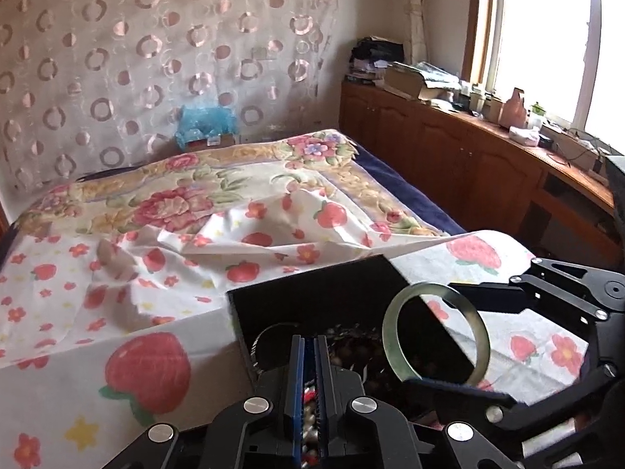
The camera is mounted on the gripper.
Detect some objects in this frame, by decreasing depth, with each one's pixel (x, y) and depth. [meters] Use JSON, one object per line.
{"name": "blue plastic bag", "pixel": [195, 123], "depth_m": 1.630}
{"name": "cardboard box", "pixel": [412, 84], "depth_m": 1.388}
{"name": "wooden cabinet", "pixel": [469, 167], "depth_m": 1.258}
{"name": "pink bottle", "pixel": [514, 114], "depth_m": 1.123}
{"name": "black open box", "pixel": [359, 293], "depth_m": 0.244}

